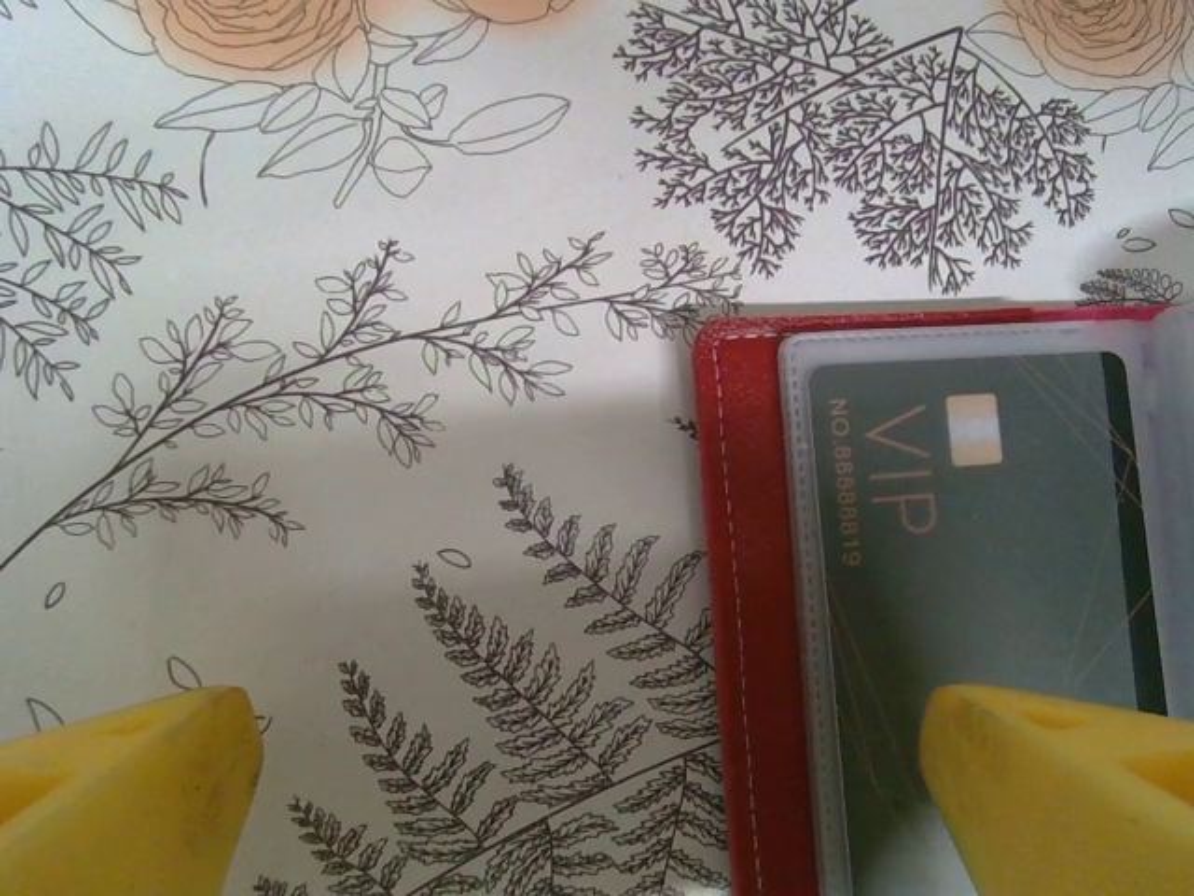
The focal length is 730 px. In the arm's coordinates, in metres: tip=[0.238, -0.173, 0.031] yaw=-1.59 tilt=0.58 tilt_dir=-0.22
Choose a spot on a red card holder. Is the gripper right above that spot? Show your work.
Red card holder: at (735, 355)
Spot straight below the gripper: (600, 684)
Offset right in the image ≈ 0.020 m
Offset up in the image ≈ 0.049 m
Image right, in the arm's axes = (cos(yaw), sin(yaw)) = (cos(-1.59), sin(-1.59)) = (-0.019, -1.000)
Image up, in the arm's axes = (-sin(yaw), cos(yaw)) = (1.000, -0.019)
Move = offset right * image right + offset up * image up = 0.020 * (-0.019, -1.000) + 0.049 * (1.000, -0.019) = (0.049, -0.021) m
New position = tip + move = (0.238, -0.173) + (0.049, -0.021) = (0.287, -0.194) m
Distance to move = sqrt(0.049^2 + (-0.021)^2) = 0.053 m
Lined up (within 0.02 m)? 0.053 >= 0.02, so no
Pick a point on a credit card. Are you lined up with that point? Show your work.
Credit card: at (980, 508)
Spot straight below the gripper: (600, 684)
Offset right in the image ≈ 0.058 m
Offset up in the image ≈ 0.026 m
Image right, in the arm's axes = (cos(yaw), sin(yaw)) = (cos(-1.59), sin(-1.59)) = (-0.019, -1.000)
Image up, in the arm's axes = (-sin(yaw), cos(yaw)) = (1.000, -0.019)
Move = offset right * image right + offset up * image up = 0.058 * (-0.019, -1.000) + 0.026 * (1.000, -0.019) = (0.025, -0.058) m
New position = tip + move = (0.238, -0.173) + (0.025, -0.058) = (0.263, -0.231) m
Distance to move = sqrt(0.025^2 + (-0.058)^2) = 0.063 m
Lined up (within 0.02 m)? 0.063 >= 0.02, so no
